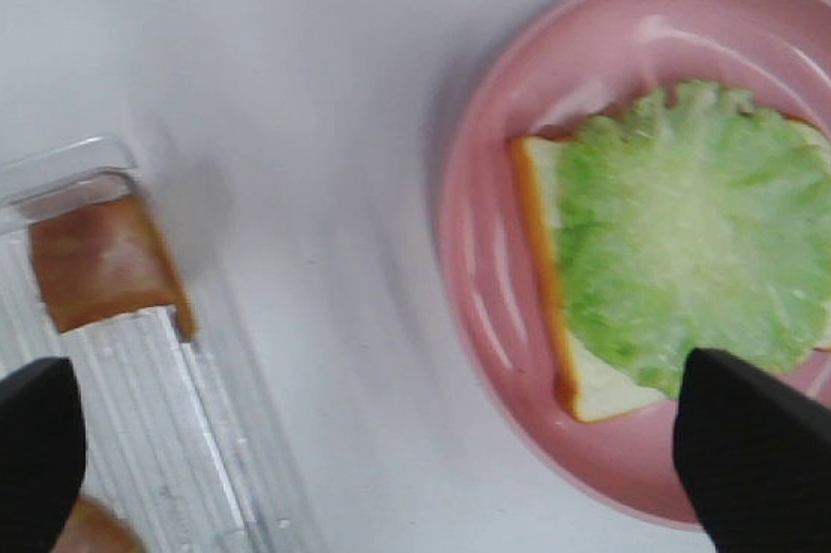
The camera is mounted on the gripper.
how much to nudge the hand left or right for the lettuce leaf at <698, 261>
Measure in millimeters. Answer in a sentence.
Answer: Measured left/right from the fingertips, the lettuce leaf at <698, 261> sits 123mm to the right.
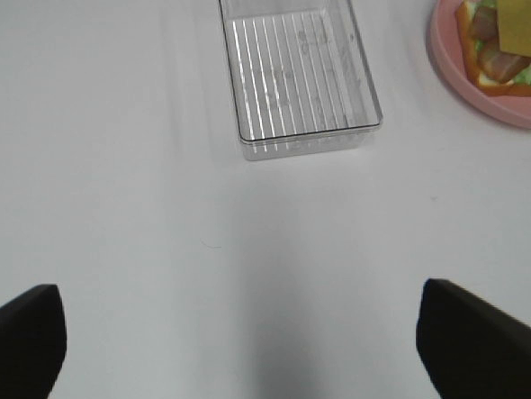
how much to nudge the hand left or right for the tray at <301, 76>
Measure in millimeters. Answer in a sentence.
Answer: Measured left/right from the fingertips, the tray at <301, 76> sits 70mm to the right.
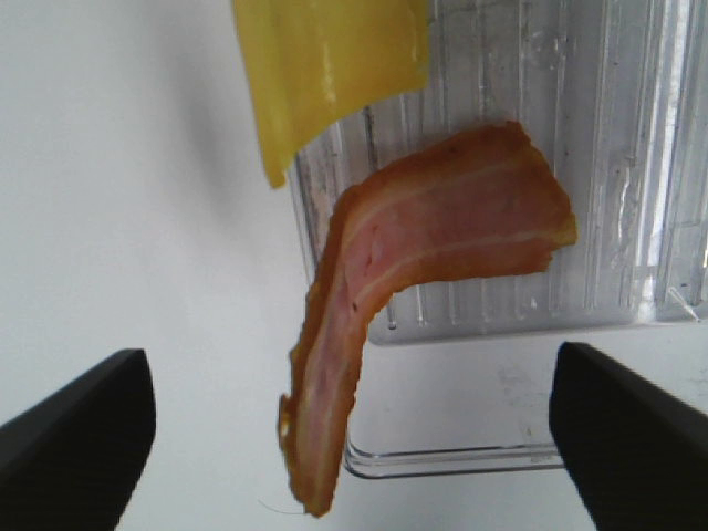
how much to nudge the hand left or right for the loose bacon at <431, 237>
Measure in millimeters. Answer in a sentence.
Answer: Measured left/right from the fingertips, the loose bacon at <431, 237> sits 25mm to the right.
